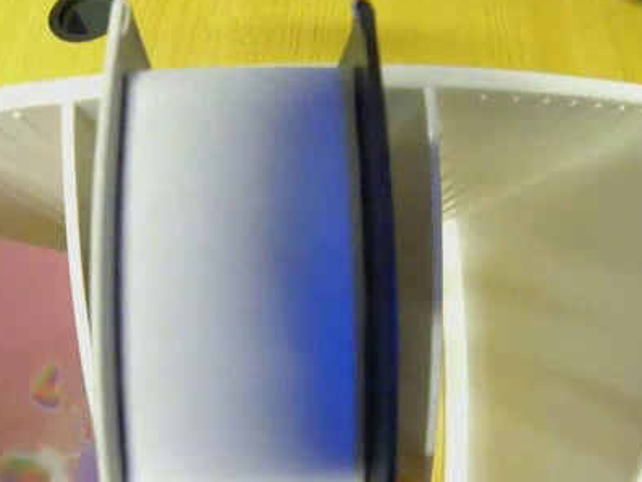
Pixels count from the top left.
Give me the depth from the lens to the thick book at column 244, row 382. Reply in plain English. It's 0.071 m away.
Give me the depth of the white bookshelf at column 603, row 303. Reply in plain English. It's 0.176 m away.
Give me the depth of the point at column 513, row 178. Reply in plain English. It's 0.213 m away.
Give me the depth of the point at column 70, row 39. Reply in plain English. It's 0.276 m away.
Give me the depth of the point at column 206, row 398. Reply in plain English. It's 0.070 m away.
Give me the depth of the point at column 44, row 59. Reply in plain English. It's 0.272 m away.
